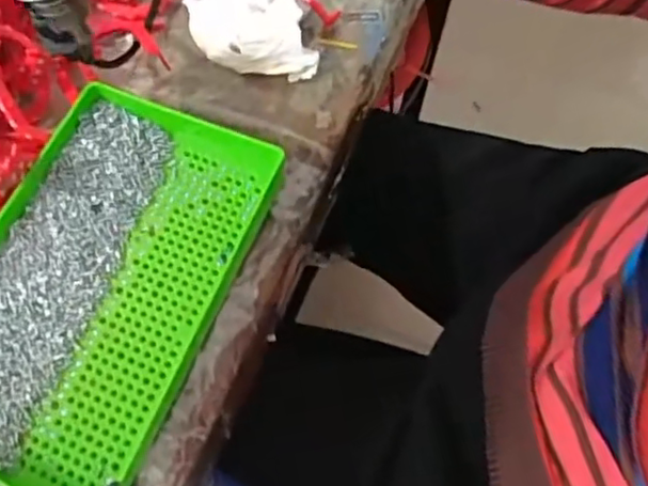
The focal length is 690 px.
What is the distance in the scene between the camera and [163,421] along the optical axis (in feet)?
1.316

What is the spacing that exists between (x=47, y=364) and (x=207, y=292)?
104mm

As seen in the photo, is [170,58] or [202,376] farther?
[170,58]

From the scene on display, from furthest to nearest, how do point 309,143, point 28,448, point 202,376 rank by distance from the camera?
point 309,143, point 202,376, point 28,448

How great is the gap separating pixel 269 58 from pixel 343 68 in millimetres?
55

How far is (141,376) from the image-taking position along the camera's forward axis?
15.83 inches

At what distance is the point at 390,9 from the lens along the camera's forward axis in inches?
20.86

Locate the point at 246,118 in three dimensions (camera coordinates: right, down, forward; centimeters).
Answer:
(-5.8, -9.0, 48.9)

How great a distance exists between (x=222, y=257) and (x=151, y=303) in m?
0.053

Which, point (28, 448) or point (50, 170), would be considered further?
point (50, 170)

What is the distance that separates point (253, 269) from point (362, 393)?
0.588 feet

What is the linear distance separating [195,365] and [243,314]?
0.145 feet

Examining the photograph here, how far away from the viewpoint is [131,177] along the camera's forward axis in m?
0.444

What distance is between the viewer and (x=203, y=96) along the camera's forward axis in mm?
498

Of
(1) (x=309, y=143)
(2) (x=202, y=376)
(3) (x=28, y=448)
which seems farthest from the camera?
(1) (x=309, y=143)

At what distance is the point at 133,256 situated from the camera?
429 millimetres

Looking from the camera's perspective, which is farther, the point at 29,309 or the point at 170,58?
the point at 170,58

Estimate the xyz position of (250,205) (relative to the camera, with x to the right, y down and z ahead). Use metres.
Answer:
(-0.050, -0.025, 0.447)

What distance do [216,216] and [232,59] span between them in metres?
0.130

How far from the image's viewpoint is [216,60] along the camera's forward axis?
1.652ft

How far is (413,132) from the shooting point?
64.7 cm

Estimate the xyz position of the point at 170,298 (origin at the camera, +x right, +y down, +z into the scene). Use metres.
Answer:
(-0.097, 0.034, 0.421)

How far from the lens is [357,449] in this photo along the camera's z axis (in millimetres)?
550
